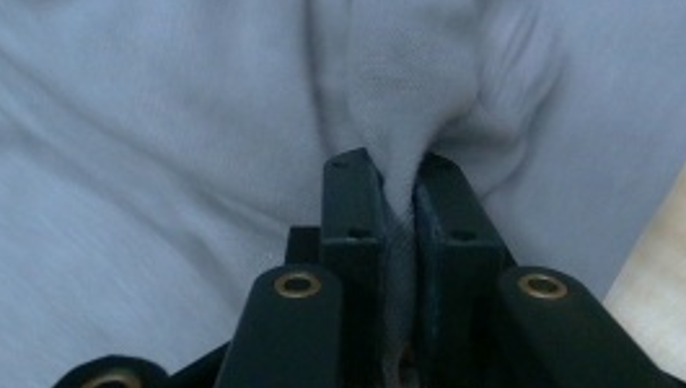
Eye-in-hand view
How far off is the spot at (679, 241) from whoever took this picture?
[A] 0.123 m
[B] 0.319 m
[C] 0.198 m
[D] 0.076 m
[A]
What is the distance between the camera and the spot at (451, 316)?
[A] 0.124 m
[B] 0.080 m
[B]
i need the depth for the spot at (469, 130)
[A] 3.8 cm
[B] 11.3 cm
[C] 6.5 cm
[B]
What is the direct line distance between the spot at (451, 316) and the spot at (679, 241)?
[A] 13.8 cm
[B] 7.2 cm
[B]
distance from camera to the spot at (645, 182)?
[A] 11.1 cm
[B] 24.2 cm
[A]
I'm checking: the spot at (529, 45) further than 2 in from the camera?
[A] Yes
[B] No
[A]
